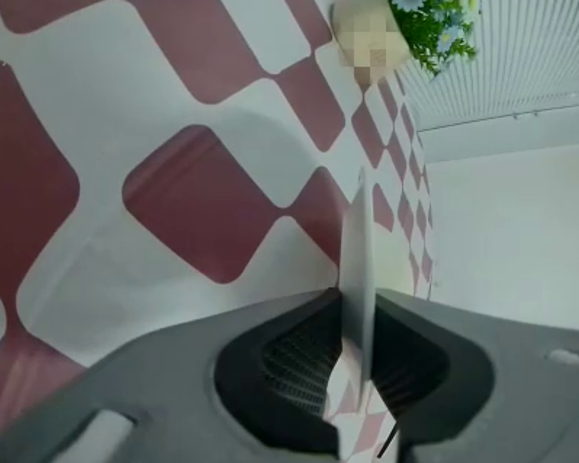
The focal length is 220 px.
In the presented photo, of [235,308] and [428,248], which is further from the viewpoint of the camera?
[428,248]

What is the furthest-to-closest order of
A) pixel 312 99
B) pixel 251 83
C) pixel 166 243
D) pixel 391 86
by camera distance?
pixel 391 86 → pixel 312 99 → pixel 251 83 → pixel 166 243

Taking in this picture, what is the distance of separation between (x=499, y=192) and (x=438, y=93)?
179.1 centimetres

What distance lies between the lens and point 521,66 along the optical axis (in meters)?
0.276

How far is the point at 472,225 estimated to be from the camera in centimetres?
174.6

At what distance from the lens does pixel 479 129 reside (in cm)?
82.4

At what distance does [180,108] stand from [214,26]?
0.070 meters

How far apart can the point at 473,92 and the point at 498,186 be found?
169.7cm

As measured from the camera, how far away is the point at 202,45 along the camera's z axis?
11.6 centimetres

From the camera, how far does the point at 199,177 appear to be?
0.130 metres

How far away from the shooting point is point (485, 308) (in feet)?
5.815

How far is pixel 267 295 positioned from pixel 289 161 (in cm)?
10.4

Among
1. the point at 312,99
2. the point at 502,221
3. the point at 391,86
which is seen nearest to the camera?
the point at 312,99

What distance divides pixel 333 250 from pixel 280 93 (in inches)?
5.96

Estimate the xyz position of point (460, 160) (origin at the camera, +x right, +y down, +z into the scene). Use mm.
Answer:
(1709, -677, 1671)

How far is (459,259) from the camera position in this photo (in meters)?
1.912

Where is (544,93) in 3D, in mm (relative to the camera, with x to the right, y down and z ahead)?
(940, -490, 345)

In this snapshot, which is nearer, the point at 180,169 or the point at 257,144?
the point at 180,169

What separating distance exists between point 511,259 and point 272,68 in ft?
8.629

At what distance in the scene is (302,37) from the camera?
172 mm

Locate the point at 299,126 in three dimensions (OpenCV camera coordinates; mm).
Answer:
(6, -91, 180)

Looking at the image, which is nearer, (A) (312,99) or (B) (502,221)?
(A) (312,99)

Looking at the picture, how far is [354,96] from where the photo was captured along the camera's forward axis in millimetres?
238
